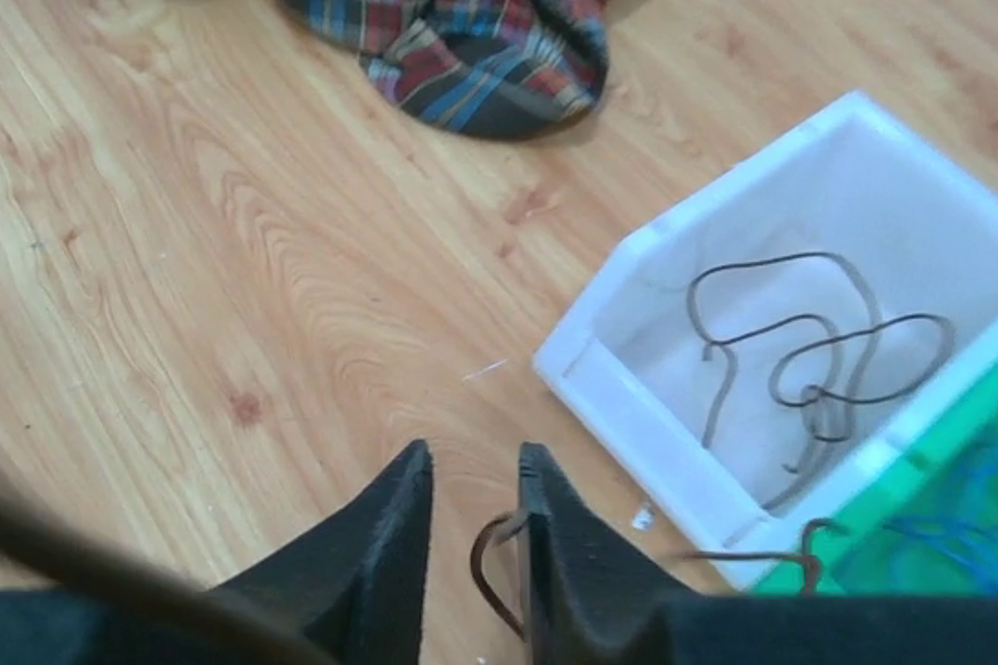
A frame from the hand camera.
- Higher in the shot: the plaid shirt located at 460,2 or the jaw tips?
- The plaid shirt located at 460,2 is higher in the shot.
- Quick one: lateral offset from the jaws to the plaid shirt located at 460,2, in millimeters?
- About 22 mm to the left.
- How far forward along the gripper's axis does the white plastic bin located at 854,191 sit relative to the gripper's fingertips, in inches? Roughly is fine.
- Around 8 in to go.
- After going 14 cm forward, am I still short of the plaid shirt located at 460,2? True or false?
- True
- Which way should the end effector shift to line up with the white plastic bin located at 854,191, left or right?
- Right for the white plastic bin located at 854,191.
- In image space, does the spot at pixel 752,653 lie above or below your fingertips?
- The spot at pixel 752,653 appears below the fingertips in the photo.
